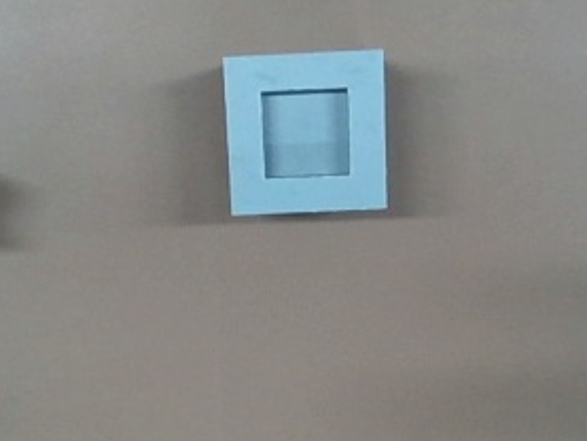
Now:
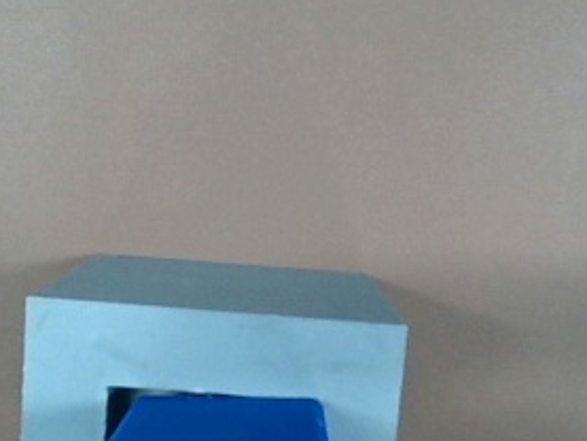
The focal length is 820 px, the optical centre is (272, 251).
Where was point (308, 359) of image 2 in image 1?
[341, 69]
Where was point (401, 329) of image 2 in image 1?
[378, 51]
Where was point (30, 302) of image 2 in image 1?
[225, 59]
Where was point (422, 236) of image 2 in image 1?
[394, 35]
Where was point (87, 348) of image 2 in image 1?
[250, 76]
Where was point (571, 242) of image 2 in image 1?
[469, 29]
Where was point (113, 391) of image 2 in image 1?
[262, 94]
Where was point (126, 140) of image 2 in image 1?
[241, 6]
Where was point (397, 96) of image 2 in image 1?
out of view
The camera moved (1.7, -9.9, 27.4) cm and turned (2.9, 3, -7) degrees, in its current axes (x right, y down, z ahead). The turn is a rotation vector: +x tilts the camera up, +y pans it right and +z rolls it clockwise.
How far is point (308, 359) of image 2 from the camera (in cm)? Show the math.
Match in image 1: (341, 69)
Lens distortion: small
Corrected for the turn = (341, 69) rotated by (-2.9, -3, 7) degrees = (316, 120)
Parallax in y = 120 - 359 = -239 px
Pixels from centre = 120 - 251 = -131 px
Depth = (focal length · move down - pixels from centre · move ahead) / parallax = (820 · (-9.9) - (-131) · 27.4) / (-239) = (-8118 - (-3589.4)) / (-239) = -4528.6 / (-239) = 18.9 cm
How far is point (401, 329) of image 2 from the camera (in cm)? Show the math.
Match in image 1: (378, 51)
Lens distortion: small
Corrected for the turn = (378, 51) rotated by (-2.9, -3, 7) degrees = (354, 107)
Parallax in y = 107 - 329 = -222 px
Pixels from centre = 107 - 251 = -144 px
Depth = (focal length · move down - pixels from centre · move ahead) / parallax = (820 · (-9.9) - (-144) · 27.4) / (-222) = (-8118 - (-3945.6)) / (-222) = -4172.4 / (-222) = 18.8 cm
